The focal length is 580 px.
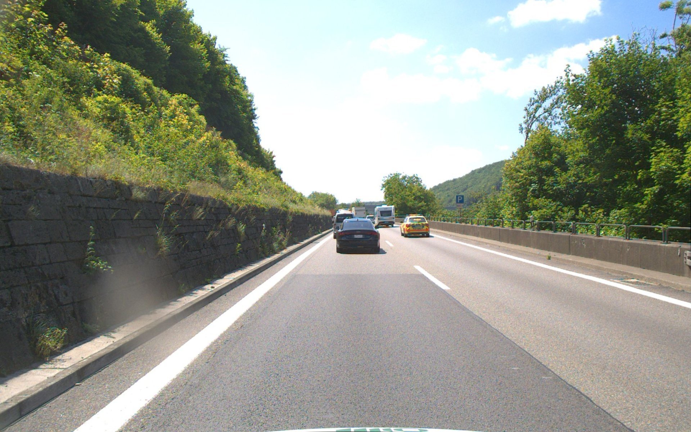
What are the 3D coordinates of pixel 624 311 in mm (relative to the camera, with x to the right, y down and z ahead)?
(4575, 1576, 9710)

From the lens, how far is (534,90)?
164 ft

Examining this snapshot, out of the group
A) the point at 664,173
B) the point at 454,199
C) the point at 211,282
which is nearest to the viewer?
the point at 211,282

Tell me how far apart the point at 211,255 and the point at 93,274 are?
6119 mm

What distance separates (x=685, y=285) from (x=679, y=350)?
6.14m

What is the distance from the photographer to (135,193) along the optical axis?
9.49 m

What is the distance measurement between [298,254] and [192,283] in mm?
13037

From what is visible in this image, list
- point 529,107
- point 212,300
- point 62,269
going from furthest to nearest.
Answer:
point 529,107, point 212,300, point 62,269

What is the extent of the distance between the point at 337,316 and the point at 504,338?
2.52 m

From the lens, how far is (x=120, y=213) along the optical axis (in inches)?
345

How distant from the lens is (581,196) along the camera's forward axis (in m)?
34.4

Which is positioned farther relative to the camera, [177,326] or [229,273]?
[229,273]

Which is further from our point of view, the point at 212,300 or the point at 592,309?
the point at 212,300

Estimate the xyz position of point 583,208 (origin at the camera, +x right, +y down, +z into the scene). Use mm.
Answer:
(12968, -186, 32481)

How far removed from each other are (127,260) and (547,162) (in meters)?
31.6

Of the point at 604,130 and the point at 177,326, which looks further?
the point at 604,130

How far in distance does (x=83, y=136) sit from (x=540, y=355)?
10.7m

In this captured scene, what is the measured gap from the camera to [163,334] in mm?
7523

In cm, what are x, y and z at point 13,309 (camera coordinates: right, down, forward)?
(-317, 86, 546)

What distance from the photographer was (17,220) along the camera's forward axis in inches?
236

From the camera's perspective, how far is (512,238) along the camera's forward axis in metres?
28.1

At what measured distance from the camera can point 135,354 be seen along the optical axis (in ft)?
20.9

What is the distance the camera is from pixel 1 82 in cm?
1084
